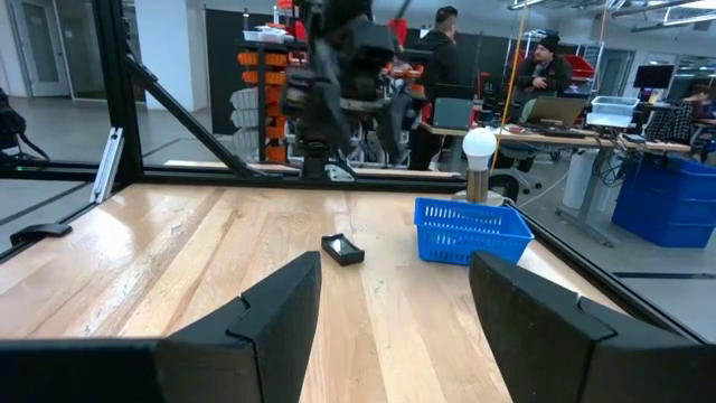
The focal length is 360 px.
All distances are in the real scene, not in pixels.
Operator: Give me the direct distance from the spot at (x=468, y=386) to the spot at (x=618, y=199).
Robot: 3.45 m
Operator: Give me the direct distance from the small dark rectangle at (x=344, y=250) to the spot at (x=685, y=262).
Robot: 3.09 m
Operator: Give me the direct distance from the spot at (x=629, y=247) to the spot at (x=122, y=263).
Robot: 3.21 m
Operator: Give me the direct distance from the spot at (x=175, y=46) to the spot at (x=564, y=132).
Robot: 4.33 m
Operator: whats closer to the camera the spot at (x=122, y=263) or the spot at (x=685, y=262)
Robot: the spot at (x=122, y=263)
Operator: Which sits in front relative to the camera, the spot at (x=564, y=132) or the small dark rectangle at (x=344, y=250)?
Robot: the small dark rectangle at (x=344, y=250)
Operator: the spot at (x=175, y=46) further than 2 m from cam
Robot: yes
